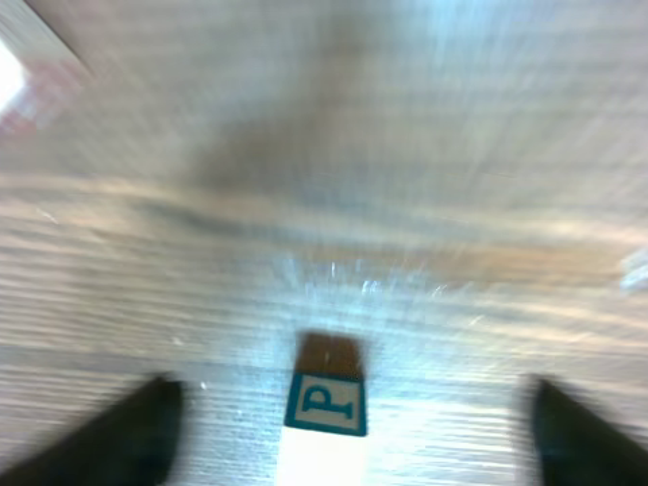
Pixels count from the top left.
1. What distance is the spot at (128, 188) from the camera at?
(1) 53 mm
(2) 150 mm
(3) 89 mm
2
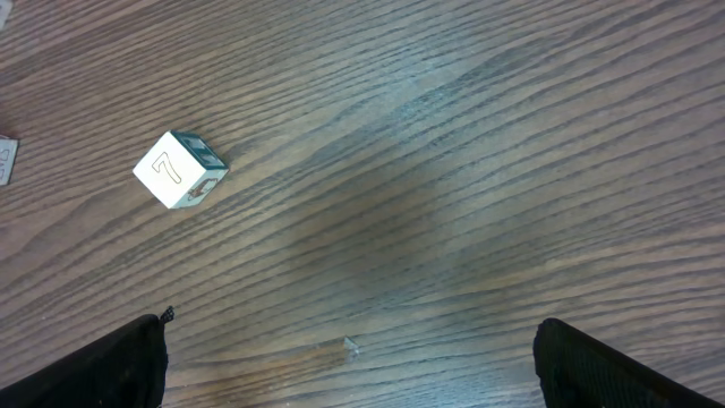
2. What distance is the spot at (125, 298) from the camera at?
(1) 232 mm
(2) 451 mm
1
